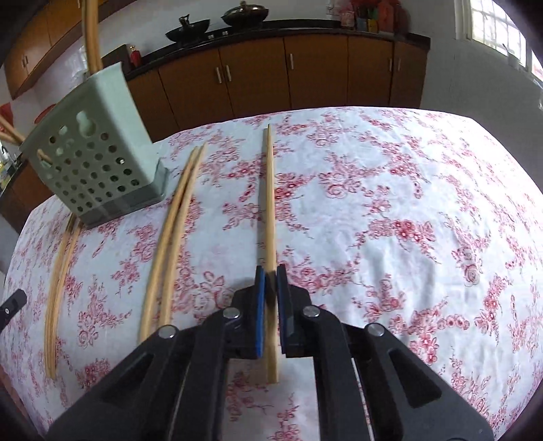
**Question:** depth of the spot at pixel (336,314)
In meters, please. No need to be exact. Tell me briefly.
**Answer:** The z-distance from the camera to the spot at pixel (336,314) is 0.11m.

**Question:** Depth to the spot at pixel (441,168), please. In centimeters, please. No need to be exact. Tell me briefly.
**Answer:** The spot at pixel (441,168) is at a depth of 18cm.

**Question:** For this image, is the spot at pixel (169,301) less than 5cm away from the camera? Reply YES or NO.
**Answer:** NO

